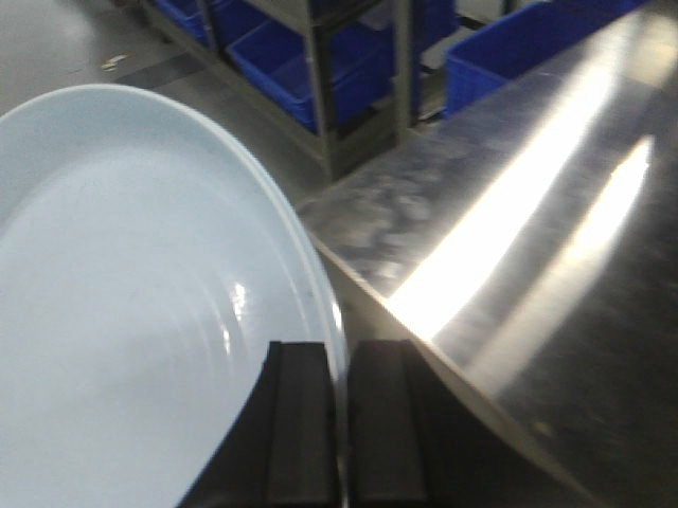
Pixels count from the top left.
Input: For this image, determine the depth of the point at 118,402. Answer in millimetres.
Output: Roughly 172mm from the viewpoint.
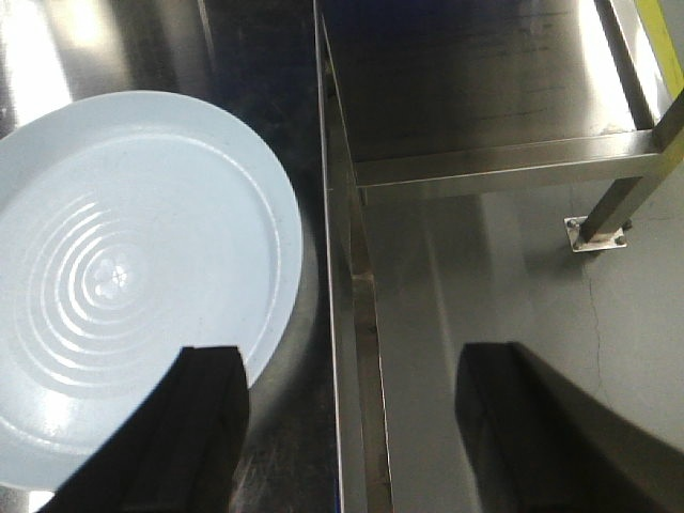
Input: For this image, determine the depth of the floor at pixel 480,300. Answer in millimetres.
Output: Roughly 1038mm from the viewpoint.
